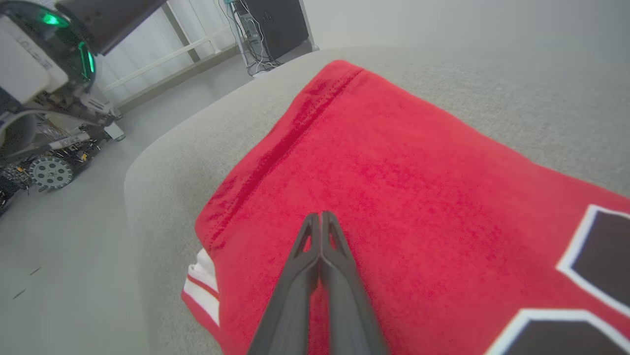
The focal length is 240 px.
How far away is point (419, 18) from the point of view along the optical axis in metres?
0.65

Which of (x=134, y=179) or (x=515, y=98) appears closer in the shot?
(x=515, y=98)

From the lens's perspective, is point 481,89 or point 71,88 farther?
point 481,89

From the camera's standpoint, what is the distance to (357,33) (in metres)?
0.85

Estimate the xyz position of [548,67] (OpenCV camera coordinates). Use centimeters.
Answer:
(23.2, -12.8, 22.8)

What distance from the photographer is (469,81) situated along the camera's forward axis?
245mm

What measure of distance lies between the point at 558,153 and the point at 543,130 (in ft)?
0.09

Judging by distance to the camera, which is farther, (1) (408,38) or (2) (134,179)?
(1) (408,38)

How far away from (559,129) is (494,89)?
8.0cm

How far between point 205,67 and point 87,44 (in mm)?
2158

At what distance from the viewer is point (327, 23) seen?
929 millimetres

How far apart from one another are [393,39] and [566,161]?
762 mm

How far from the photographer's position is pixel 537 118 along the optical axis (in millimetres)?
175

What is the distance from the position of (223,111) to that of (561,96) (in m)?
0.43

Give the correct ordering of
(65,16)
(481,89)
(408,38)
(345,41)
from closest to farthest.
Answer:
(65,16) < (481,89) < (408,38) < (345,41)

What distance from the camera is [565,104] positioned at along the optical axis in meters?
0.18

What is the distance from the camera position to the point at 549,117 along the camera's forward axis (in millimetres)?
172

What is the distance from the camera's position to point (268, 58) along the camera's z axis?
1.42 m

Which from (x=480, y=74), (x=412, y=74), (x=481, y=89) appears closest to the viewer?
(x=481, y=89)

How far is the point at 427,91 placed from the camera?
25.4 centimetres

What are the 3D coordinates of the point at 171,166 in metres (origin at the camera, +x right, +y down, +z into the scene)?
(-0.198, -0.042, 0.336)

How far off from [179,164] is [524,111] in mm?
378

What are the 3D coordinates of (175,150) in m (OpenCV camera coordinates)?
(-0.213, -0.072, 0.373)
